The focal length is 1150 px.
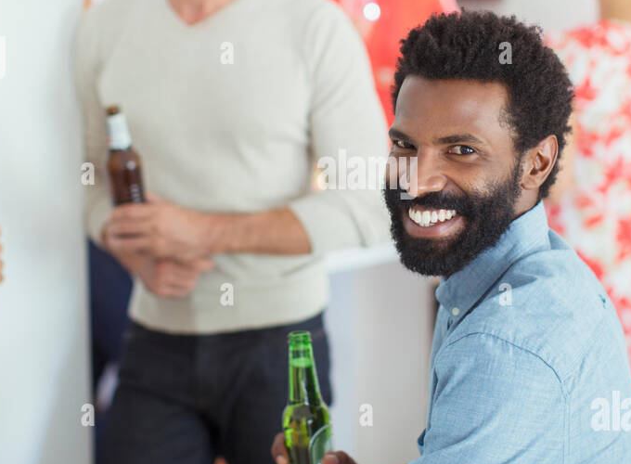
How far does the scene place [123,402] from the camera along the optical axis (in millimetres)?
1740

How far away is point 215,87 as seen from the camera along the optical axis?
166 centimetres

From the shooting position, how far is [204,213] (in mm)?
1644

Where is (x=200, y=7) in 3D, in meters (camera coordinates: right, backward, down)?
(-0.17, -1.69, -0.33)

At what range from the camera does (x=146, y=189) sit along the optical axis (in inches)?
67.2

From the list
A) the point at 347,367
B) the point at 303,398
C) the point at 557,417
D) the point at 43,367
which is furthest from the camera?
the point at 347,367

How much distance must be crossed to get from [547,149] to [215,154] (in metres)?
0.67

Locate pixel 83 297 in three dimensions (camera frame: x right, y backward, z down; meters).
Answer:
(-0.37, -1.85, 0.10)

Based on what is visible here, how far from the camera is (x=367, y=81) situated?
5.49ft

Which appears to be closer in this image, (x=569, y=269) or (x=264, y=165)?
(x=569, y=269)

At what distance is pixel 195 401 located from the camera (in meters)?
1.70

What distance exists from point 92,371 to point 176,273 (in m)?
0.96

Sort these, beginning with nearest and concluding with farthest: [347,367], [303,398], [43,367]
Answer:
[303,398] → [43,367] → [347,367]

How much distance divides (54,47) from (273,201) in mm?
411

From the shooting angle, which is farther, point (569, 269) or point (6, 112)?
point (6, 112)

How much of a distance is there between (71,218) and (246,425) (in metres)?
0.43

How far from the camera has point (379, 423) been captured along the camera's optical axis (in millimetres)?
2468

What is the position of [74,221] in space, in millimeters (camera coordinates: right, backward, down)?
(-373, -1812, -17)

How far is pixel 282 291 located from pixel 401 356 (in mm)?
911

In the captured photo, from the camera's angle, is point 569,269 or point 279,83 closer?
point 569,269

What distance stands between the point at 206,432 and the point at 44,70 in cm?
59

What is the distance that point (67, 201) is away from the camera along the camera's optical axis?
1801 millimetres

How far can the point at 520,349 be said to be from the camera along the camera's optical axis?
0.97m
